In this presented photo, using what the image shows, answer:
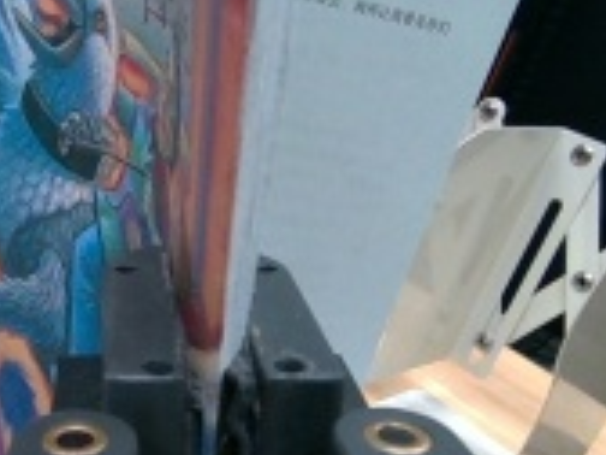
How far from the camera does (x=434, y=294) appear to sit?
43.5 cm

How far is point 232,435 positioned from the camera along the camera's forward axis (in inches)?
3.28

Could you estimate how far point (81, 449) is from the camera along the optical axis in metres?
0.067

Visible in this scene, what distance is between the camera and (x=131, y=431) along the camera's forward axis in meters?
0.070

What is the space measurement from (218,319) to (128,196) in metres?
0.058

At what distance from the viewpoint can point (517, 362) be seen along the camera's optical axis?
0.528m

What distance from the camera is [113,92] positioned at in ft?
0.448

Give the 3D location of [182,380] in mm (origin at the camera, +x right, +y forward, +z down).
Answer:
(-12, 77, 15)

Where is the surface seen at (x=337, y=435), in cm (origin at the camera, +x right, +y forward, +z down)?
(0.3, 7.3, 1.9)

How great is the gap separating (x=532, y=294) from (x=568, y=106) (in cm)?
158.2

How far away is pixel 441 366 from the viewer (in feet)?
1.592

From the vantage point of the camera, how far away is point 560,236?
411 mm

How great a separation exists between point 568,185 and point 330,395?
349 millimetres

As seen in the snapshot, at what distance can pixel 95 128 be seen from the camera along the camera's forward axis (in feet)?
0.476

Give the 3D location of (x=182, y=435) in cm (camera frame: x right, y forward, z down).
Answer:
(-1.2, 7.7, 2.1)
